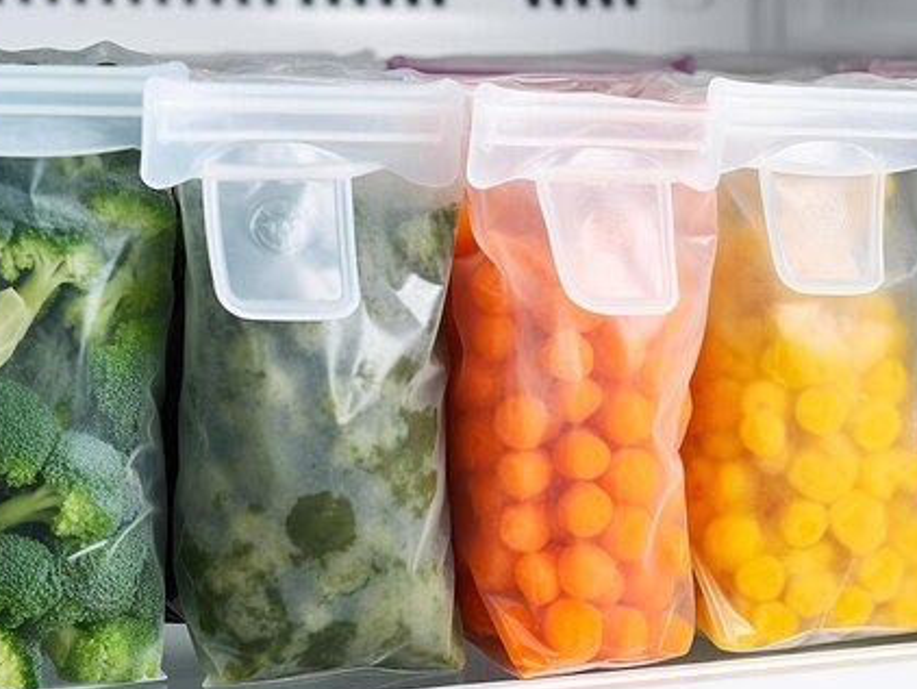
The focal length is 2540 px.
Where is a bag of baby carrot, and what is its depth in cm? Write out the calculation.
Pixel: (579, 372)
Endpoints: (566, 668), (587, 94)
Size in pixels = sqrt((587 - 566)**2 + (668 - 94)**2) = 574 px
Physical size ~ 21.2 cm
Depth = focal length * physical size / size in pixels = 2540 * 21.2 / 574 = 93.8 cm
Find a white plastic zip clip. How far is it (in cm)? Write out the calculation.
Pixel: (294, 177)
Endpoints: (148, 183), (461, 127)
Size in pixels = sqrt((461 - 148)**2 + (183 - 127)**2) = 318 px
Physical size ~ 11.3 cm
Depth = focal length * physical size / size in pixels = 2540 * 11.3 / 318 = 90.3 cm
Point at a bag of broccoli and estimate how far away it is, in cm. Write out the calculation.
Pixel: (313, 368)
Endpoints: (305, 81), (318, 672)
Size in pixels = sqrt((318 - 305)**2 + (672 - 81)**2) = 591 px
Physical size ~ 21.3 cm
Depth = focal length * physical size / size in pixels = 2540 * 21.3 / 591 = 91.5 cm
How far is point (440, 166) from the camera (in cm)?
92.8
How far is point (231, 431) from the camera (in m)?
0.915
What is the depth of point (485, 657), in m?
1.000
